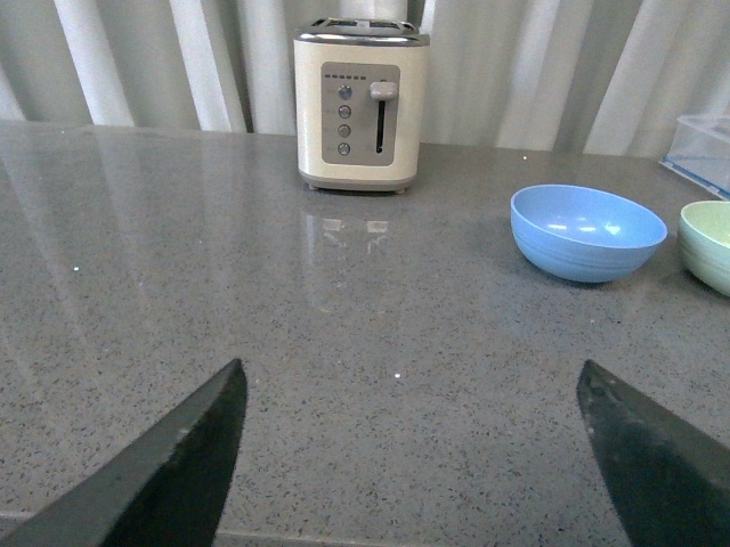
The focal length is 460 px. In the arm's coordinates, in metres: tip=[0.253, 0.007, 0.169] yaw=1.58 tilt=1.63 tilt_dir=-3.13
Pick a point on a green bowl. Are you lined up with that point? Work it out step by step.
Green bowl: at (710, 244)
Going straight down, the gripper lands: below the picture
Offset right in the picture ~ 0.293 m
Offset up in the picture ~ 0.279 m
Picture right, in the arm's axes = (cos(yaw), sin(yaw)) = (cos(1.58), sin(1.58)) = (-0.009, 1.000)
Picture up, in the arm's axes = (-sin(yaw), cos(yaw)) = (-1.000, -0.009)
Move = offset right * picture right + offset up * picture up = 0.293 * (-0.009, 1.000) + 0.279 * (-1.000, -0.009) = (-0.282, 0.290) m
Goal = tip + move = (0.253, 0.007) + (-0.282, 0.290) = (-0.029, 0.297) m
Length of the move = sqrt((-0.282)**2 + 0.290**2) = 0.405 m
Lined up (within 0.02 m)? 0.405 >= 0.02, so no
